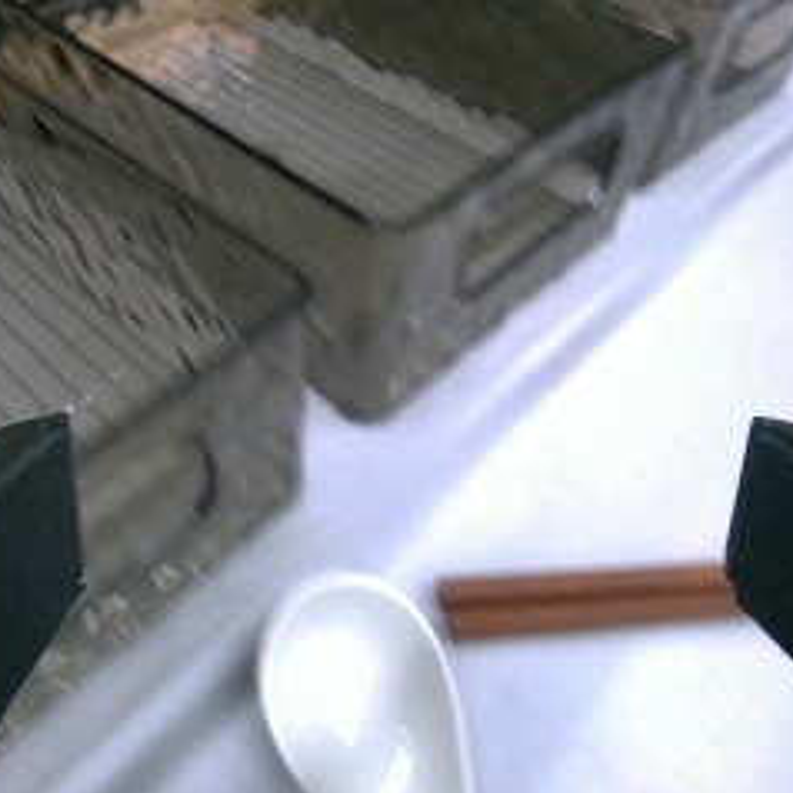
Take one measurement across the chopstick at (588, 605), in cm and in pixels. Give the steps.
Real size ≈ 1.4 cm
Edges: (587, 570), (590, 627)
Apparent size = √((590 - 587)² + (627 - 570)²) = 57 px
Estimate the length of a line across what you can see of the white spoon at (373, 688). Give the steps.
Real size ≈ 4.3 cm
Edges: (261, 701), (450, 680)
Apparent size = √((450 - 261)² + (701 - 680)²) = 190 px
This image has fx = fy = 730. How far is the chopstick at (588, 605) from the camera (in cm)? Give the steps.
Depth = focal length · real size / apparent size = 730 · 1.4 / 57 = 17.9 cm
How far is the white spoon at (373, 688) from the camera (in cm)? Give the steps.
Depth = focal length · real size / apparent size = 730 · 4.3 / 190 = 16.5 cm
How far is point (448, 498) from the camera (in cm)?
21.0
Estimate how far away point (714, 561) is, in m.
0.20
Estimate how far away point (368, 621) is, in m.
0.17
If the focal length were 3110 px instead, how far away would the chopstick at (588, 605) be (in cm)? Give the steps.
Depth = focal length · real size / apparent size = 3110 · 1.4 / 57 = 76.4 cm
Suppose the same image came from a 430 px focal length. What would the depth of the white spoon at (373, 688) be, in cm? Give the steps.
Depth = focal length · real size / apparent size = 430 · 4.3 / 190 = 9.7 cm
